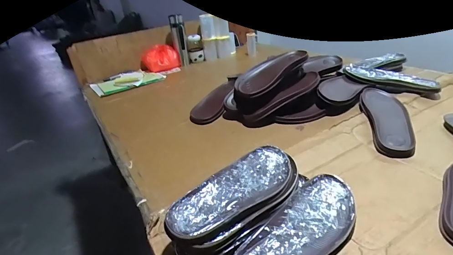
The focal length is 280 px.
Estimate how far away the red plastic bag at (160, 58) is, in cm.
132.7
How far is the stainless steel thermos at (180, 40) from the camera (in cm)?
132.2
